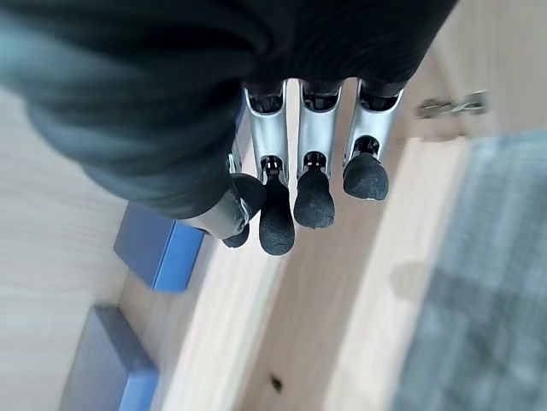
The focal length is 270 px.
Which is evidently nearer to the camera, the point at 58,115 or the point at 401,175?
the point at 58,115

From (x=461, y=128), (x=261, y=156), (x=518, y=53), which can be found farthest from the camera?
(x=461, y=128)

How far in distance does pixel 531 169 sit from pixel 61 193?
0.826 metres

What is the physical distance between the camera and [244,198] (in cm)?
10.9

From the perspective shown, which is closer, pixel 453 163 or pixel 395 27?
pixel 395 27

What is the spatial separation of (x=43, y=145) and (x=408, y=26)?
508mm

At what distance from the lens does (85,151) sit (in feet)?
0.162

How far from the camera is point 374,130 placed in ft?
0.406

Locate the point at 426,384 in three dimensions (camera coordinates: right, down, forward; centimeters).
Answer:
(32.4, 32.4, 52.4)

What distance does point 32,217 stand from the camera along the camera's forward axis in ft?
1.361

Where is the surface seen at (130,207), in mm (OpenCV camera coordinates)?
(-237, -20, 491)

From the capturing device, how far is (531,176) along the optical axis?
49.1 cm

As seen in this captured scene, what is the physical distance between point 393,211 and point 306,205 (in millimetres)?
540

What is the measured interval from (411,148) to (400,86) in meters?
0.574

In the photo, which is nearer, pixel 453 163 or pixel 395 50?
pixel 395 50

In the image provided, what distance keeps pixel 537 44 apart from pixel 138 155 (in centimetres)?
50.3

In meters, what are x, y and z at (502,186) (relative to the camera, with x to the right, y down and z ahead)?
(0.466, -0.062, 0.519)

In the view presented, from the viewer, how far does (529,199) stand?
19.09 inches

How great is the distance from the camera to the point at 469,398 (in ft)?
1.558

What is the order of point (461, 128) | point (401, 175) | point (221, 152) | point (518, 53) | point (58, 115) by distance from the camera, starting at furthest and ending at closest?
point (401, 175) > point (461, 128) > point (518, 53) > point (221, 152) > point (58, 115)

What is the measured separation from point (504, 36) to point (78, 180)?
0.640 m

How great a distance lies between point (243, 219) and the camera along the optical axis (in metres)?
0.104

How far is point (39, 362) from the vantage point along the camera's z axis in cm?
45.7
